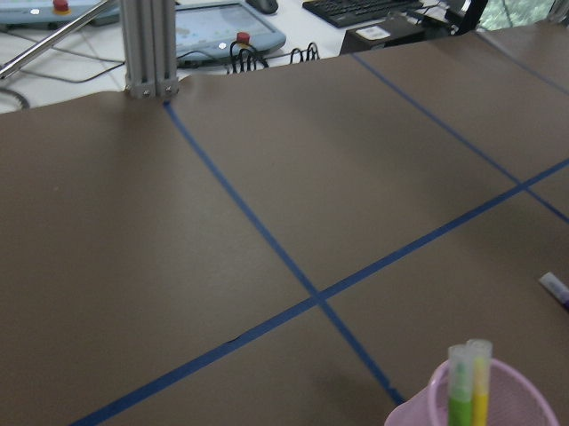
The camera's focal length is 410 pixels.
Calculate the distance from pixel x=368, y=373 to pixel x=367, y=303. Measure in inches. 2.9 in
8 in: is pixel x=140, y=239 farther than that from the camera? Yes
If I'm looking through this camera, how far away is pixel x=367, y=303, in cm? 42.8 cm
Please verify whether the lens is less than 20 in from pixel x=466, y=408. Yes
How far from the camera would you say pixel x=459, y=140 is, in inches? 26.9 in
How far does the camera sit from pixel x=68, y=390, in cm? 32.0 cm
